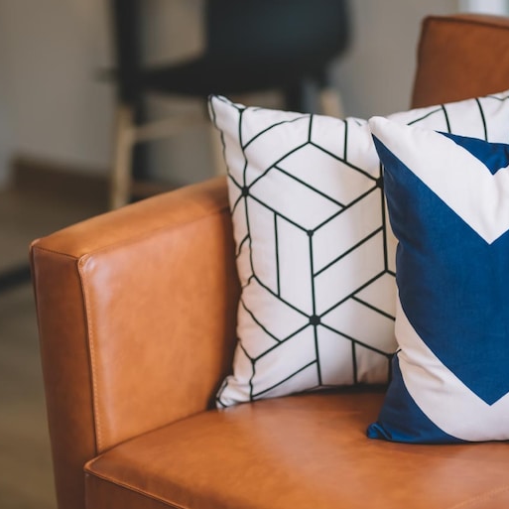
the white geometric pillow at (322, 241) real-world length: 0.45m.
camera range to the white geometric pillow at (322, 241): 2.31m.
